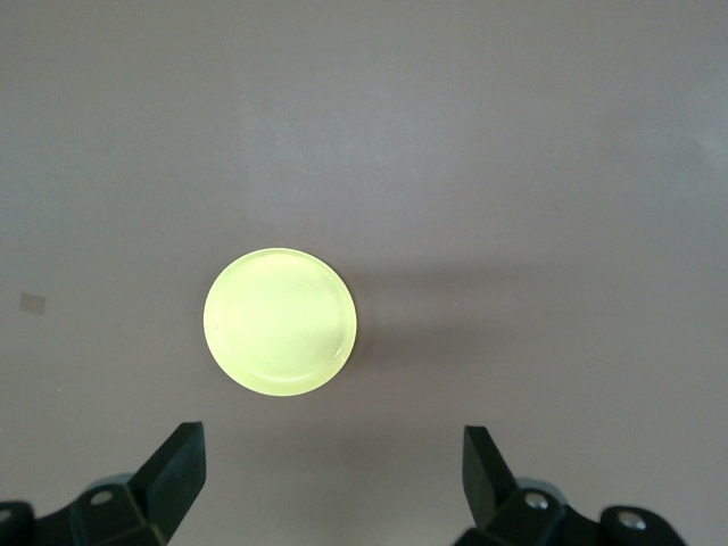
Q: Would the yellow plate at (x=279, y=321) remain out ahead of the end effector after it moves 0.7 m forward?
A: No.
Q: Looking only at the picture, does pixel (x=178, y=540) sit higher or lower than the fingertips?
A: Lower.
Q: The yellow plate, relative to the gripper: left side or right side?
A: Left.
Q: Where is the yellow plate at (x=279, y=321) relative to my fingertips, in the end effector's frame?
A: Left 0.094 m, down 0.042 m, forward 0.381 m.
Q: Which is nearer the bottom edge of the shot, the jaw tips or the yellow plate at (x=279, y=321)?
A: The jaw tips.
